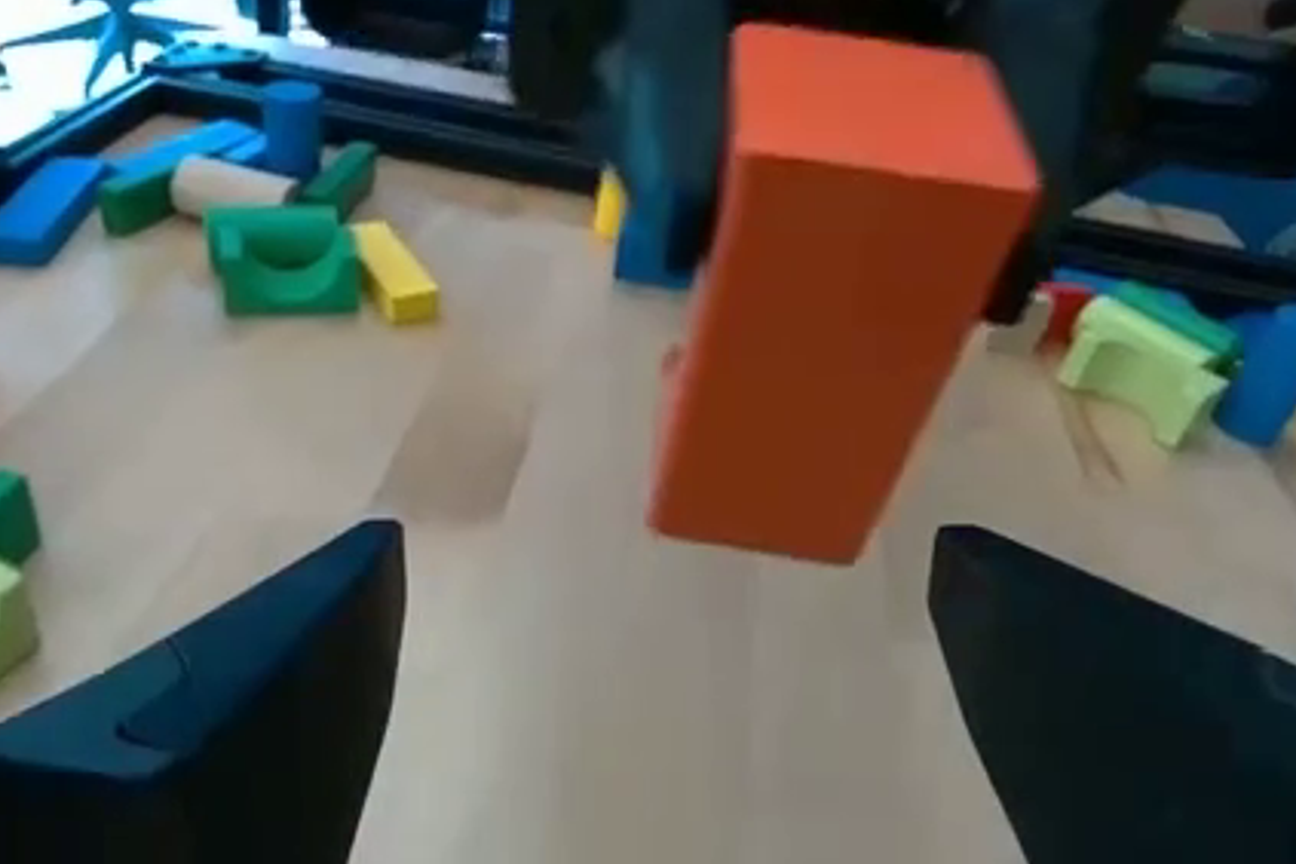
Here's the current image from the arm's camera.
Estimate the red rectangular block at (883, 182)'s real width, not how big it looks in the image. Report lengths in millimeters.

About 27 mm.

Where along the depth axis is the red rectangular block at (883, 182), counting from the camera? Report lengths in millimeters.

About 91 mm.

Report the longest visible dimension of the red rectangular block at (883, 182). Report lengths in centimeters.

About 6.0 cm.

